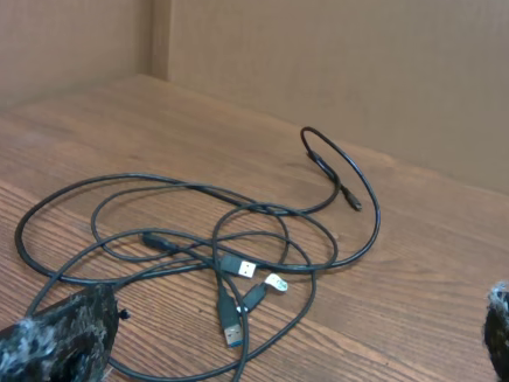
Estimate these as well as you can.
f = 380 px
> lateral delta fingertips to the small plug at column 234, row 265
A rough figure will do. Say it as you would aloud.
Left by six centimetres.
